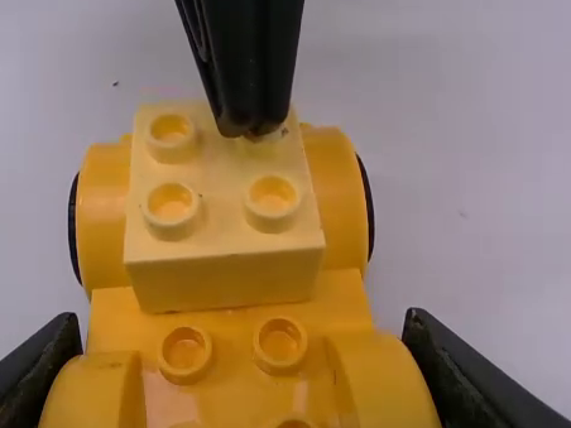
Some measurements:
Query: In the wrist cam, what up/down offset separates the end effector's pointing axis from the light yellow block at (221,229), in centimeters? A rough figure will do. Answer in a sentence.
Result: The tool-frame vertical offset from the gripper line to the light yellow block at (221,229) comes out to 3 centimetres up.
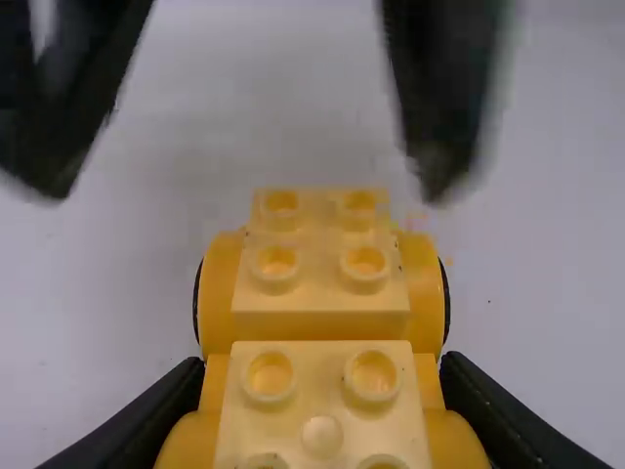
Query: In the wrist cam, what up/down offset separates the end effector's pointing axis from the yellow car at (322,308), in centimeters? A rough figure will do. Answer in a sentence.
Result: The tool-frame vertical offset from the gripper line to the yellow car at (322,308) comes out to 3 centimetres up.
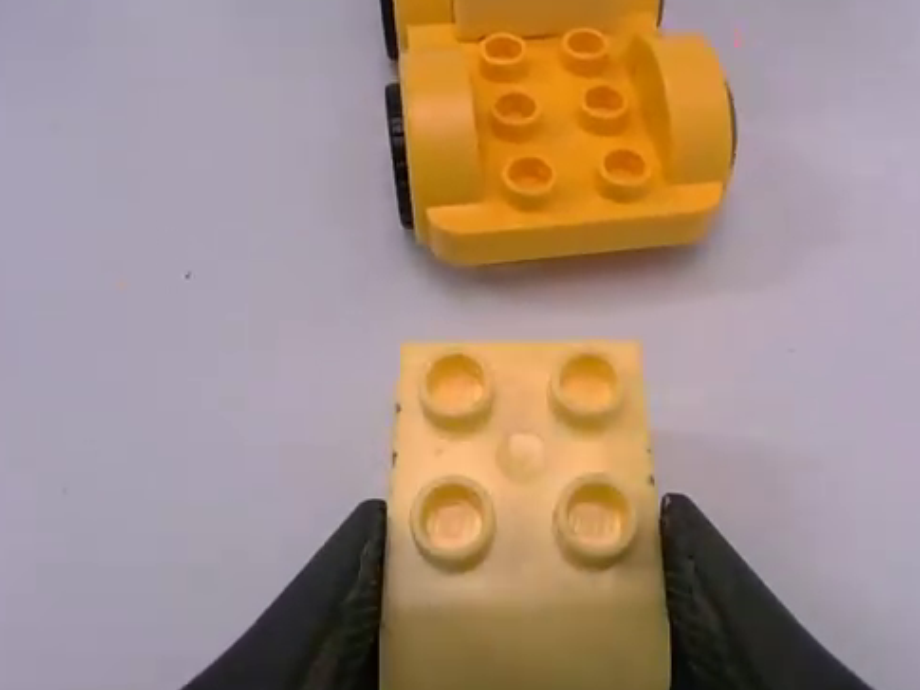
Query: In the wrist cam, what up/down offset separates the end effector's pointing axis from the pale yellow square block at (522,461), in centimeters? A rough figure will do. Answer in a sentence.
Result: The tool-frame vertical offset from the gripper line to the pale yellow square block at (522,461) comes out to 1 centimetre up.
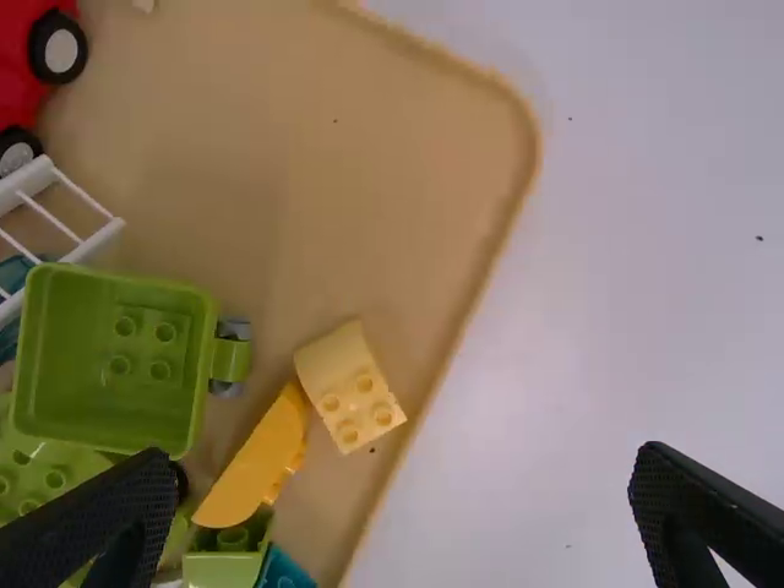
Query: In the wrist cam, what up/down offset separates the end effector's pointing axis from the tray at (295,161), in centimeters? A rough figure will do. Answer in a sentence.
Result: The tool-frame vertical offset from the gripper line to the tray at (295,161) comes out to 3 centimetres up.
